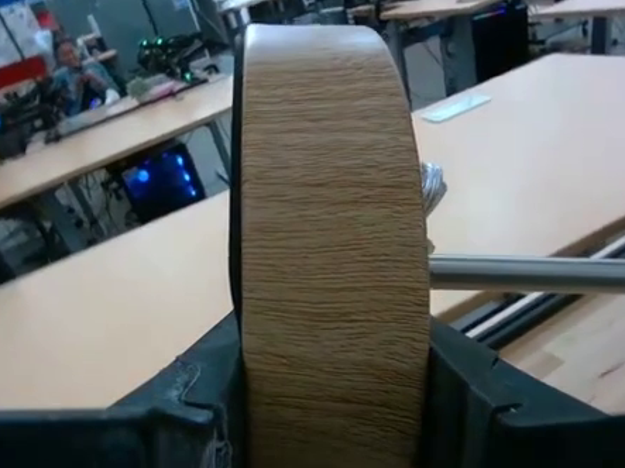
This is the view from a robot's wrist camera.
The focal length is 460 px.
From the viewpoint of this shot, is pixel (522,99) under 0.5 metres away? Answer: no
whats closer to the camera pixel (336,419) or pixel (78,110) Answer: The nearer one is pixel (336,419).
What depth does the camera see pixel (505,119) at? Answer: Pixel (505,119) sits about 1.13 metres away.
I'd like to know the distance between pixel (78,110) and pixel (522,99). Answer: Best guess: 2.88 metres.
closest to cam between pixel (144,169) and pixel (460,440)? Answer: Pixel (460,440), by the look of it.
